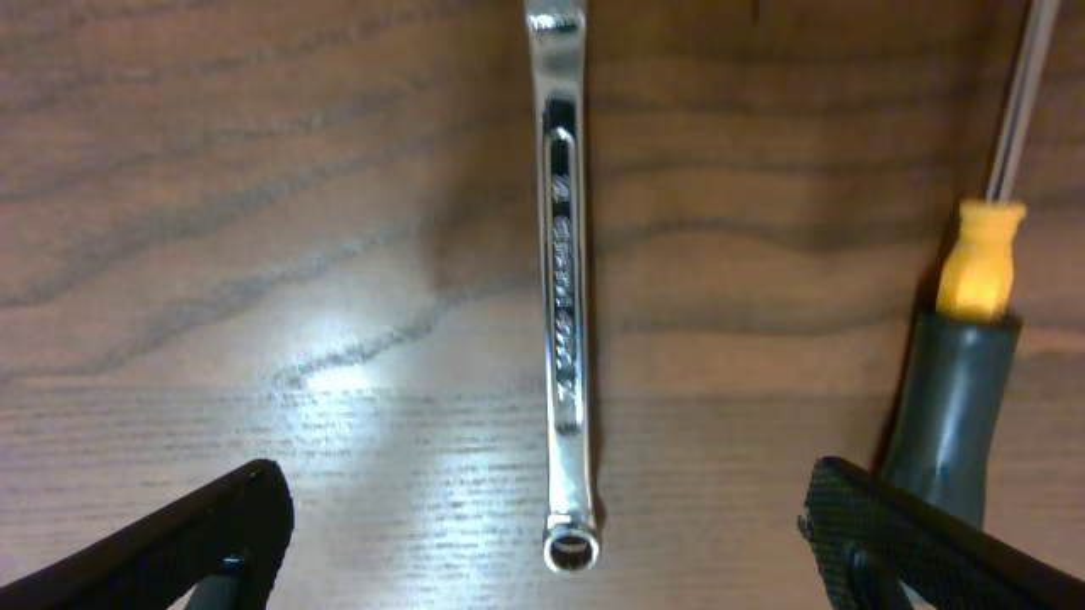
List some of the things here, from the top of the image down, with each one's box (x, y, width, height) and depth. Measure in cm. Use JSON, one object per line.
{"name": "silver metal wrench", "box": [526, 0, 74, 573], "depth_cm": 11.0}
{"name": "black and yellow screwdriver", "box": [880, 0, 180, 527], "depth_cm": 11.6}

